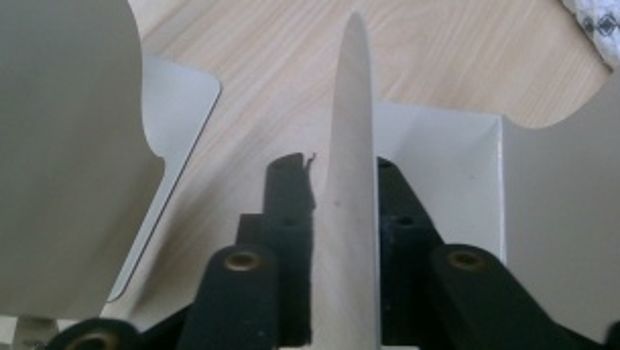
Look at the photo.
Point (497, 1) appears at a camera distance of 28.5 cm.
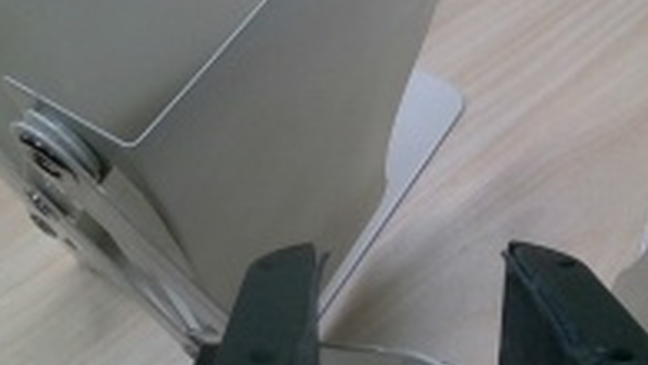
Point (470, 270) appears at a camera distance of 25.3 cm.
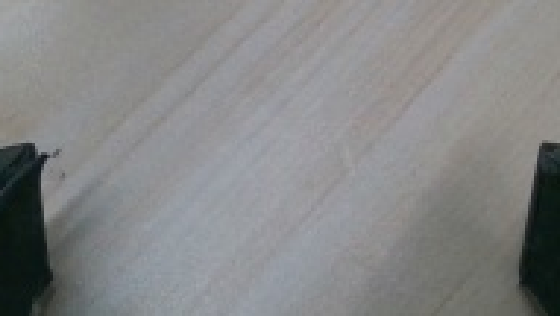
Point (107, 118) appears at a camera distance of 11.6 cm.
